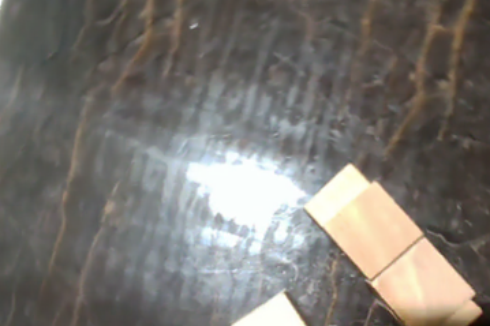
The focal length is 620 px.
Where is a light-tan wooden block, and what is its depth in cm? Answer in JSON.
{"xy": [373, 231], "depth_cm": 25.5}
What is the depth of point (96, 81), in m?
0.332
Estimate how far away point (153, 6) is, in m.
0.332
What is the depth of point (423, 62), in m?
0.316
